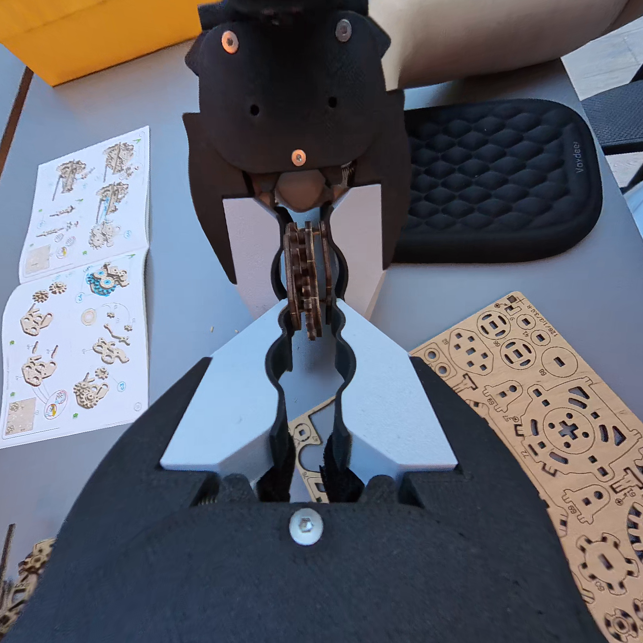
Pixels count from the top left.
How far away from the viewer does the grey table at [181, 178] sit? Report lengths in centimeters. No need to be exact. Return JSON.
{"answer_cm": 28}

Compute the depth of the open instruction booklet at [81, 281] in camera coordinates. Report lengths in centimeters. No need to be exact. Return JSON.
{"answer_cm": 25}

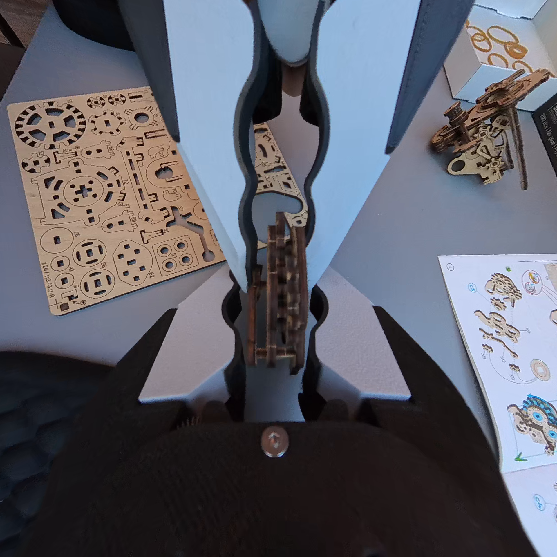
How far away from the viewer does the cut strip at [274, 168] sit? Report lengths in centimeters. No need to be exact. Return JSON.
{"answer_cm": 19}

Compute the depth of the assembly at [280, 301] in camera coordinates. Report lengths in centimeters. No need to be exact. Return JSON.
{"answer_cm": 8}

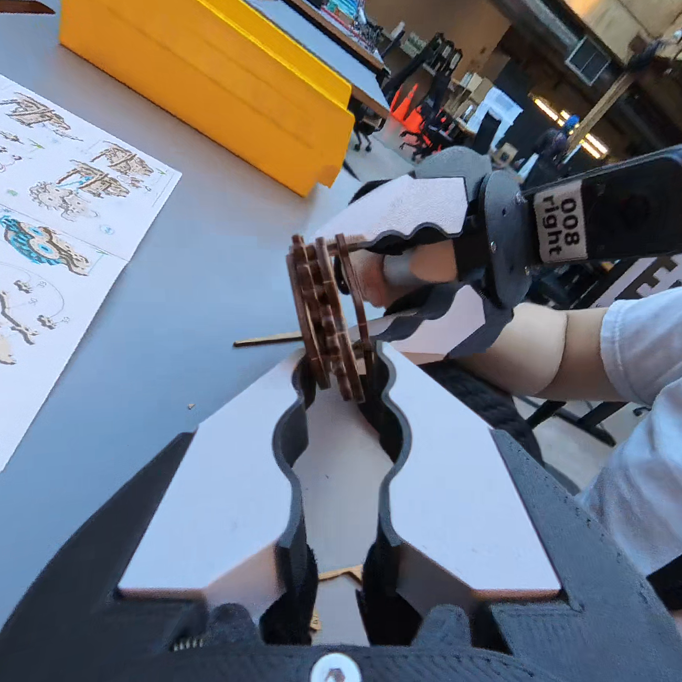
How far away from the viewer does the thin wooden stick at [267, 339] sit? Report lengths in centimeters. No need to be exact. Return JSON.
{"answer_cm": 28}

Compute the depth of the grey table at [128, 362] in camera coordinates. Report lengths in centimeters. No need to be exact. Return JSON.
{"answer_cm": 21}

